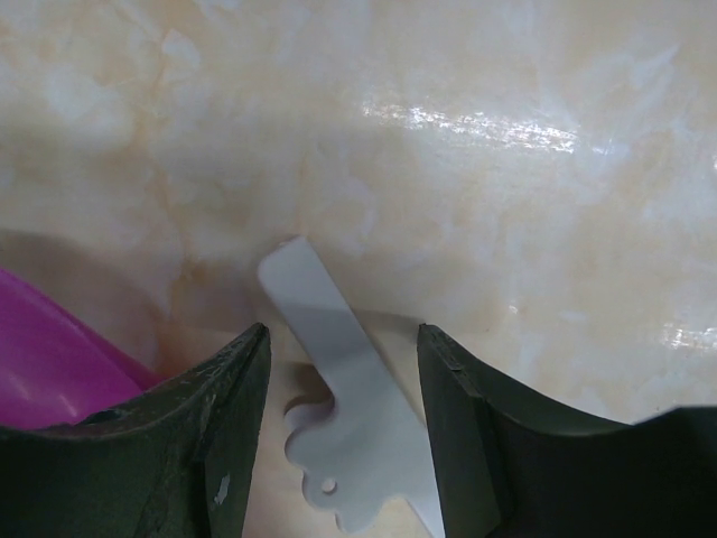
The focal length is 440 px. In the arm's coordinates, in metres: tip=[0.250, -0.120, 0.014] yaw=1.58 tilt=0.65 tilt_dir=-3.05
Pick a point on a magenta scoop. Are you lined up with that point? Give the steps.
Magenta scoop: pixel (103, 378)
Where the gripper would land if it went straight down: (347, 332)
Gap right in the image ≈ -0.070 m
Gap up in the image ≈ -0.007 m
Image right, in the arm's axes = (cos(yaw), sin(yaw)) = (cos(1.58), sin(1.58)) = (-0.009, 1.000)
Image up, in the arm's axes = (-sin(yaw), cos(yaw)) = (-1.000, -0.009)
Move = gap right · image right + gap up · image up = -0.070 · (-0.009, 1.000) + (-0.007) · (-1.000, -0.009) = (0.008, -0.070) m
Target = tip + move = (0.250, -0.120) + (0.008, -0.070) = (0.258, -0.190) m
Distance to move = √(0.008² + (-0.070)²) = 0.070 m
Lined up (within 0.02 m)? 0.070 ≥ 0.02, so no
